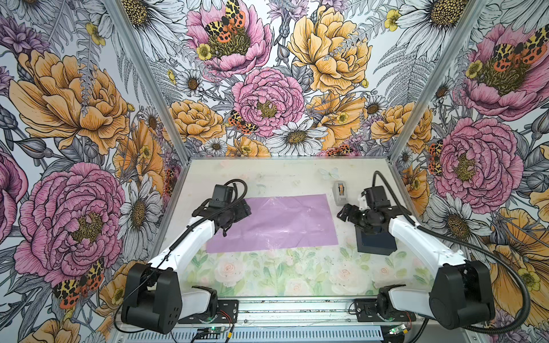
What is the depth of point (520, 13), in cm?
61.8
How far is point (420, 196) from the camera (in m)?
1.053
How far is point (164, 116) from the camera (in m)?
1.040
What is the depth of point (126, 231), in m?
0.800
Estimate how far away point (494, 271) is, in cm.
69.0
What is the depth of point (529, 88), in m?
0.596
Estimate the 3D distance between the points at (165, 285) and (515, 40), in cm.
110.0
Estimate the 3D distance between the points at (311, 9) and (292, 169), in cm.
70.5
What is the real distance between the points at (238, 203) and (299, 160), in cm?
57.7
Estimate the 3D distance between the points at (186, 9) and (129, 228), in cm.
81.1
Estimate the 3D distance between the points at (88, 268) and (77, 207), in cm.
18.9
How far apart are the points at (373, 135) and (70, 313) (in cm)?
136.4
